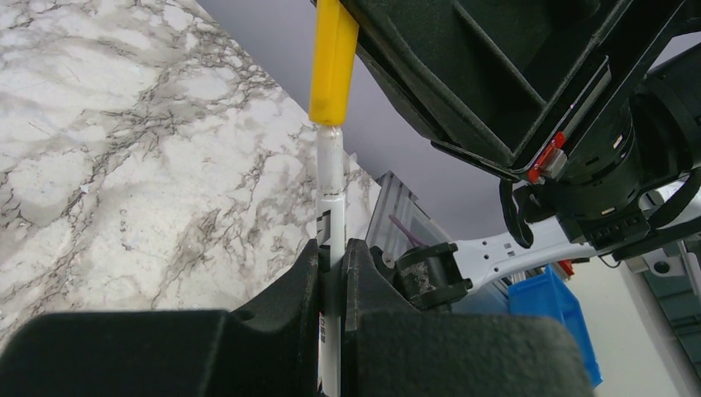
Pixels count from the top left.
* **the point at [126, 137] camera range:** 37.7 centimeters.
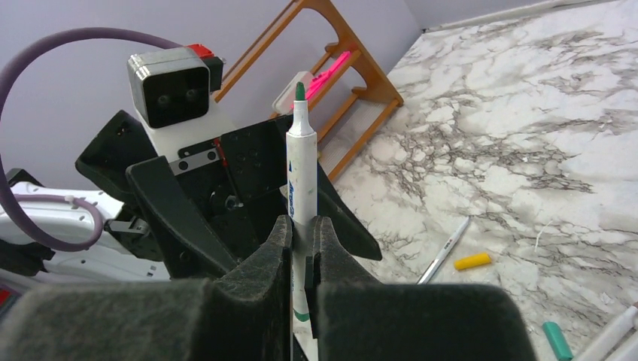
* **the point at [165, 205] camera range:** 17.6 centimeters.
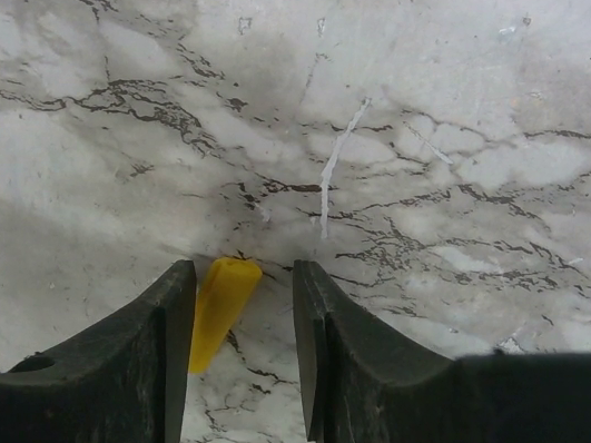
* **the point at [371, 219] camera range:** 14.6 centimeters.
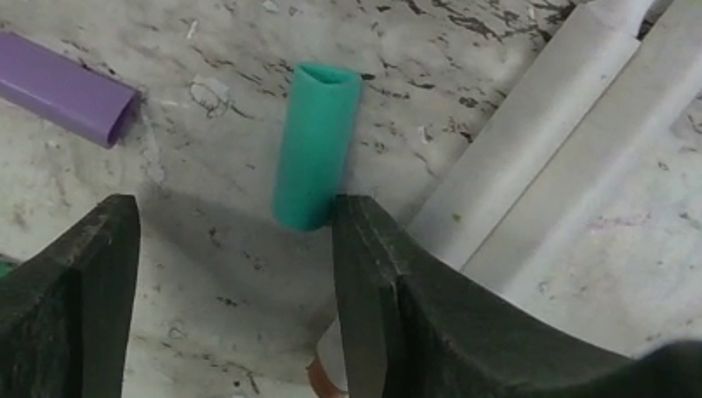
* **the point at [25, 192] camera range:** 15.5 centimeters.
